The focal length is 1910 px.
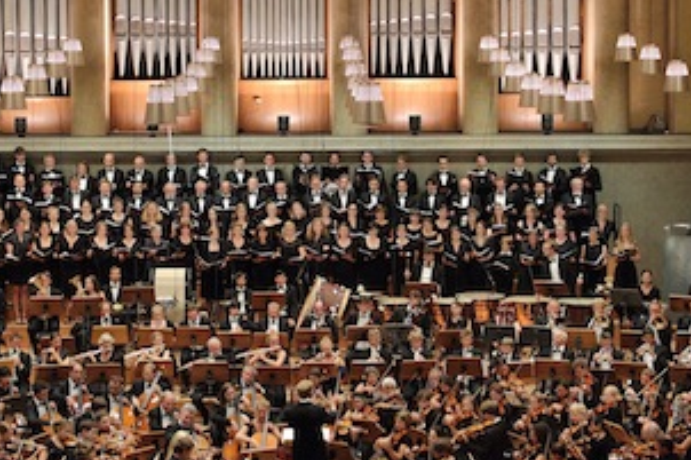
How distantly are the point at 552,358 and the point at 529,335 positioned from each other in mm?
532

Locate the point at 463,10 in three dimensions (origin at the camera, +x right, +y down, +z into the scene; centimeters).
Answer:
(150, -280, 2428)

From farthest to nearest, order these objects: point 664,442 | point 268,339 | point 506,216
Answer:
point 506,216, point 268,339, point 664,442

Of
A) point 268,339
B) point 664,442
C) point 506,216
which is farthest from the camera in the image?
point 506,216

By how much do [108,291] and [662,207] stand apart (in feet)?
23.9

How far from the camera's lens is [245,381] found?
1692 centimetres

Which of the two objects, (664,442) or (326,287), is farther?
(326,287)

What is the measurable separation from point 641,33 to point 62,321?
340 inches

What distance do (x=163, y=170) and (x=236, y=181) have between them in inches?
40.0

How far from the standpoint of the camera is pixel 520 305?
65.6ft

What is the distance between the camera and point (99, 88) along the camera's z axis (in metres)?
24.3

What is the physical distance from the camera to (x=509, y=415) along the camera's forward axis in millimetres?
16353

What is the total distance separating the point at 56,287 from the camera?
21.9 m

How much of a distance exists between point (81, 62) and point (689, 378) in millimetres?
9215

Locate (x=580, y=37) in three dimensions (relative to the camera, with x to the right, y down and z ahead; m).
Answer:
(3.00, -2.46, 24.47)

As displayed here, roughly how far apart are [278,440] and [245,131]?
9251 millimetres

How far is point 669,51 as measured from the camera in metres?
24.2

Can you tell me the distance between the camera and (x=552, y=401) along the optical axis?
1671cm

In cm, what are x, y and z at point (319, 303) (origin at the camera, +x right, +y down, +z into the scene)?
(-27, 75, 1975)

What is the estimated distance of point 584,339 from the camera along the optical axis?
18239 millimetres

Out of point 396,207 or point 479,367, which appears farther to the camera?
point 396,207

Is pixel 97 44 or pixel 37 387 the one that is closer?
pixel 37 387

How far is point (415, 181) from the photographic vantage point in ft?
75.1
